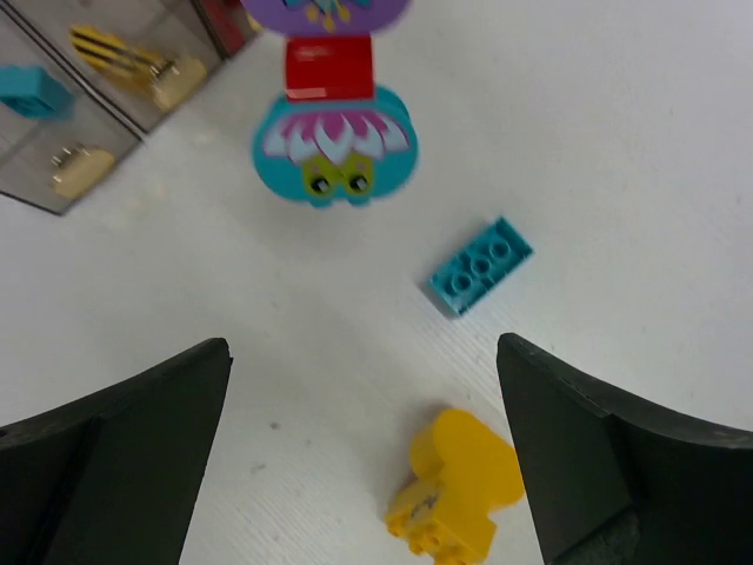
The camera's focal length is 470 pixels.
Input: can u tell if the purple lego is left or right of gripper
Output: left
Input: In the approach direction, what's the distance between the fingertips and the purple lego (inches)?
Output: ~3.7 inches
